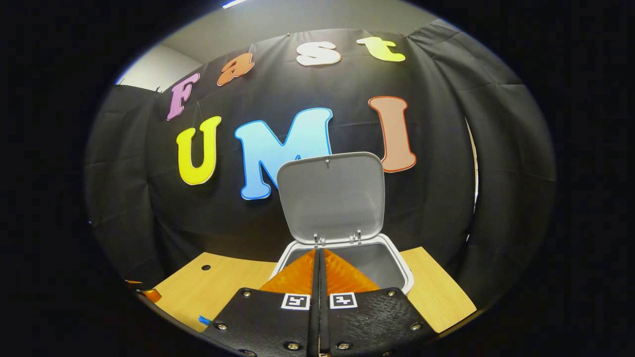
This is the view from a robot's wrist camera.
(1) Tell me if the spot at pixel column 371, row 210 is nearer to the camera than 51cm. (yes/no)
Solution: Yes
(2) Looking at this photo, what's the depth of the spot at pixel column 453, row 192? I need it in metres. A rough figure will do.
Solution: 0.44m
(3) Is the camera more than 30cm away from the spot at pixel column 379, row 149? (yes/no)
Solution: Yes
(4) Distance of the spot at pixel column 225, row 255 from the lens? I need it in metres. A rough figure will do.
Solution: 0.61m
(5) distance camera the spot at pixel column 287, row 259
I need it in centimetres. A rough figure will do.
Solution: 26cm
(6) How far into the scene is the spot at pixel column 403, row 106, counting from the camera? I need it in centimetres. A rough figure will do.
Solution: 45cm
